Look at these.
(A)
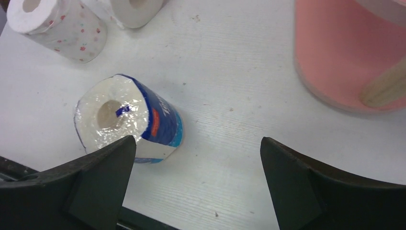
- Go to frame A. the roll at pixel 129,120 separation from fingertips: 0.12 m
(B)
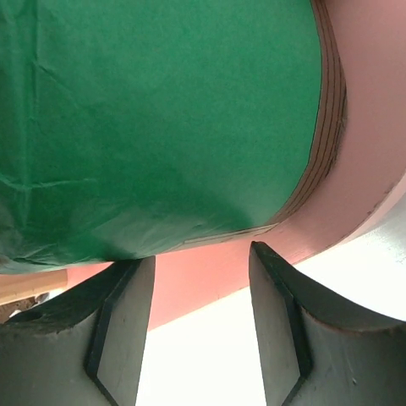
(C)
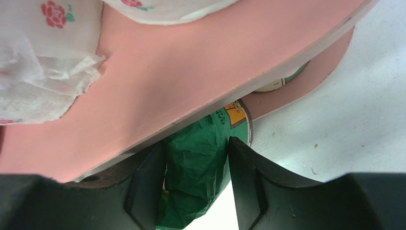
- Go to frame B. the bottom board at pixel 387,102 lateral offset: right by 0.06 m
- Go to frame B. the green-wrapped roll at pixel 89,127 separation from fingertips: 0.08 m
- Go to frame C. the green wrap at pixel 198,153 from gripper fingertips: 0.03 m
